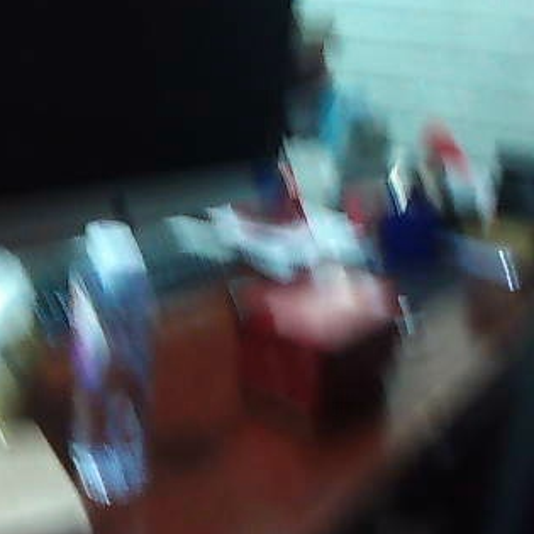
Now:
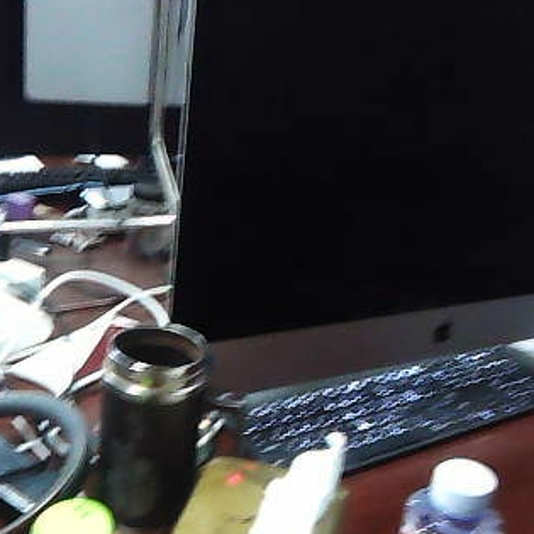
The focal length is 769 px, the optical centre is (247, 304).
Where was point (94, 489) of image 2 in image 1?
out of view
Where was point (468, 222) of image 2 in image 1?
[119, 104]
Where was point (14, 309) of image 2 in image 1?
out of view
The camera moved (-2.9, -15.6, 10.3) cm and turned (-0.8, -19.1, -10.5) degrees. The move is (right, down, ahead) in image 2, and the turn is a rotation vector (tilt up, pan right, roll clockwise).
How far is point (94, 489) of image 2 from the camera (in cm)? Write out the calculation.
Match in image 1: out of view, so can't triangulate
Estimated depth ≈ 64.3 cm
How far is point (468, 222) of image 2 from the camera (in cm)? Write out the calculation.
Match in image 1: (119, 104)
Lens distortion: small
With the camera's turn undone = (119, 104) rotated by (0.8, 19.1, 10.5) degrees = (417, 94)
Shift in y = 94 − 222 = -128 px
Pixels from centre = 94 − 304 = -210 px
Depth = (focal length × move down − pixels from centre × move ahead) ÷ shift = (769 × (-15.6) − (-210) × 10.3) ÷ (-128) = (-11996.4 − (-2163)) ÷ (-128) = -9833.4 ÷ (-128) = 76.8 cm
